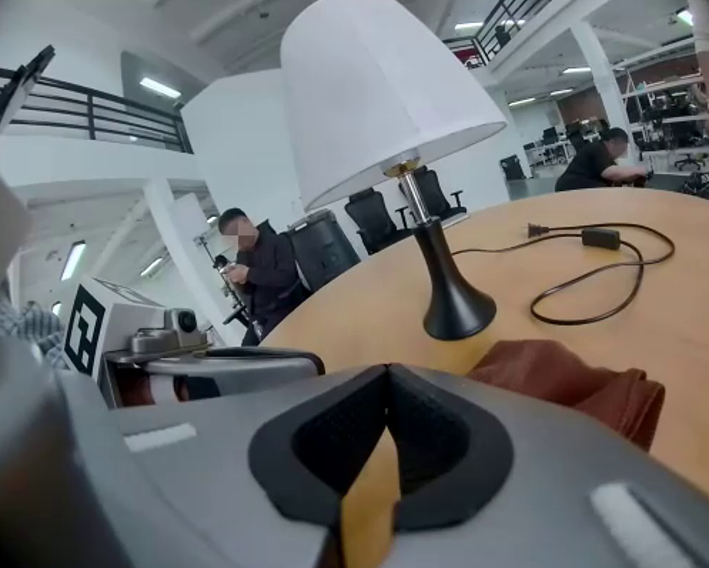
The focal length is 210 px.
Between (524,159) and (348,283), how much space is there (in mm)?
5370

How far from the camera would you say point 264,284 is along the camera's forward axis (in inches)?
50.71

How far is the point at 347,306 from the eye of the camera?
1.547 feet

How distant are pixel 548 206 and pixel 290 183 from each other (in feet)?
9.120

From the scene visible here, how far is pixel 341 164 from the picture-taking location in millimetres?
119

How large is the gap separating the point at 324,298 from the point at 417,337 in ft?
1.211

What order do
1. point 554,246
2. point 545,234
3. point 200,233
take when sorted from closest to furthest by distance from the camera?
point 554,246
point 545,234
point 200,233

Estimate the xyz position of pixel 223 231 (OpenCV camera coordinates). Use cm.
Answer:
(-84.6, -31.2, 128.1)

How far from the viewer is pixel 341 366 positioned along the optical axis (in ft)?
0.963

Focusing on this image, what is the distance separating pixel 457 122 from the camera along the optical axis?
0.308 feet

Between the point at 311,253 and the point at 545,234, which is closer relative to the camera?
the point at 545,234

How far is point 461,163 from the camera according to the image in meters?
2.356

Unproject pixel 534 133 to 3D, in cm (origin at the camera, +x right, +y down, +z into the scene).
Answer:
(404.7, -344.5, 316.4)

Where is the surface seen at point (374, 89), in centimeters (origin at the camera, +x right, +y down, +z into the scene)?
(0.8, -11.5, 9.8)

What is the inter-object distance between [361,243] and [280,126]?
1.874m

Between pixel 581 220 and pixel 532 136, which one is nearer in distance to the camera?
pixel 581 220

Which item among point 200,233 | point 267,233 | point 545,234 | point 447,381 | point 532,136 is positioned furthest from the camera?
point 532,136

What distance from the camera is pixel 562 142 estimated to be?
114.66 inches

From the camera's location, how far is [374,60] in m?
0.093

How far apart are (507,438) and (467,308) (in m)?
0.192

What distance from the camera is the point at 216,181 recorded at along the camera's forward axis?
259.6cm

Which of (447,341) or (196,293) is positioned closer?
(447,341)

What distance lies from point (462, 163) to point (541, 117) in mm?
3681
